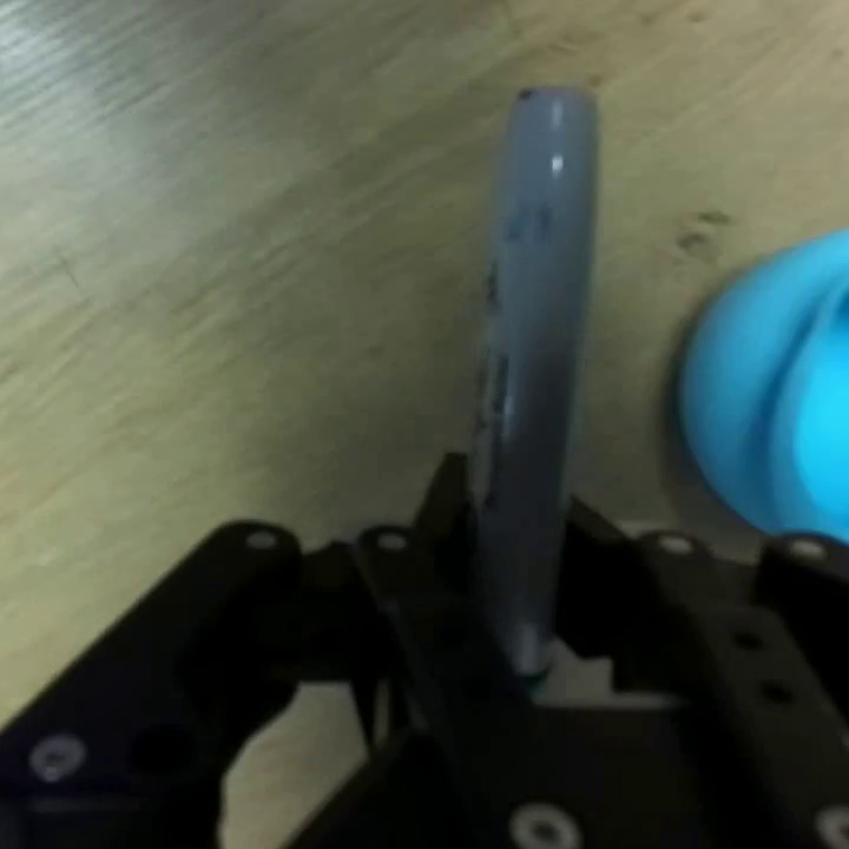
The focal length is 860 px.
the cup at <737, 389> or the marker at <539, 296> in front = the marker
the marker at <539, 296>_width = 1.3cm
